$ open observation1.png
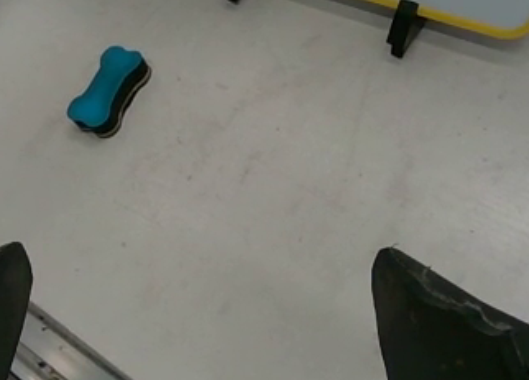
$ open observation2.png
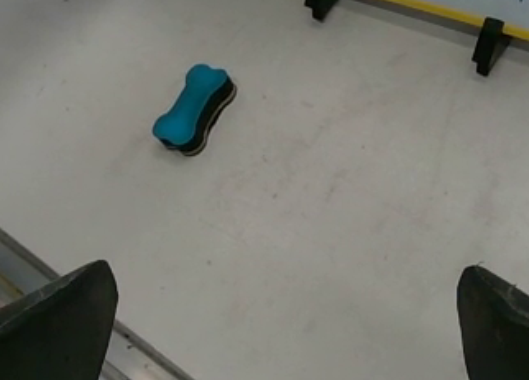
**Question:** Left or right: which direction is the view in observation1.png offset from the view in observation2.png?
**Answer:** right

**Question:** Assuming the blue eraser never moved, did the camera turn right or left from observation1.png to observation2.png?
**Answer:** left

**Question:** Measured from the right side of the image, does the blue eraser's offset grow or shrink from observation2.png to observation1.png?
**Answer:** grow

